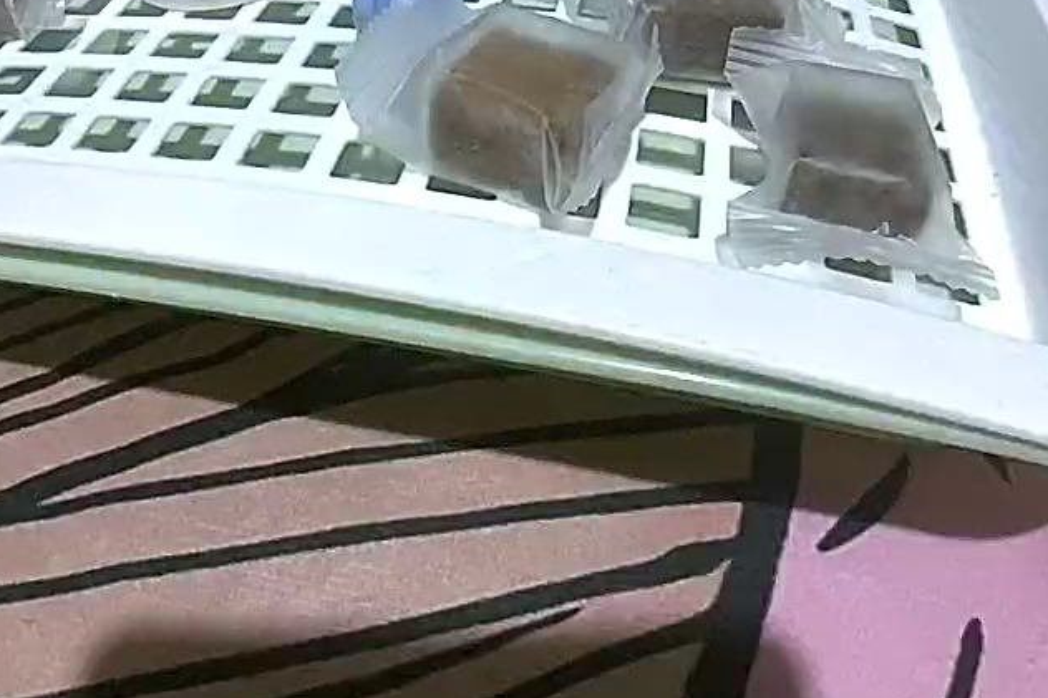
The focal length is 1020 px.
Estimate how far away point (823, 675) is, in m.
0.120
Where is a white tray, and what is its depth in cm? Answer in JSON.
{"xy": [50, 164], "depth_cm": 12.2}
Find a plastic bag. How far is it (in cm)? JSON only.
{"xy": [519, 105], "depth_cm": 14.5}
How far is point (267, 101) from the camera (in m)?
0.173
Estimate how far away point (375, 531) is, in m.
0.135
